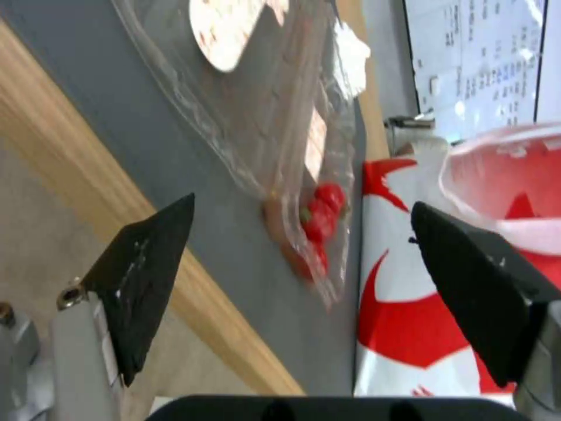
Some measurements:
how far away is the spot at [464, 94] from the camera in this shot
Use mm. Roughly is fine. The z-distance from the camera to the spot at [464, 94] is 3124 millimeters.
Check whether the spot at [415, 266] lies at a greater depth than the spot at [427, 140]. no
distance from camera to the spot located at [263, 117]? Use mm. Roughly is fine. In this image, the depth of the spot located at [263, 117] is roughly 200 millimeters.
I want to know how far the spot located at [263, 117] is from the spot at [332, 52]. Use mm. Roughly is fine. Measured point to point, the spot located at [263, 117] and the spot at [332, 52] are 209 millimeters apart.
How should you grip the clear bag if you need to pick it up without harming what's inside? Gently, by its empty part
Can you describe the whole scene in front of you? You are looking down at a grey surface with light brown edging, where a clear plastic bag holds small red items. To the right is a red and white bag or container, with white sheets covered in writing above it. Your two dark gripper fingers show at the left and right.
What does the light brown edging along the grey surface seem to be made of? Wood
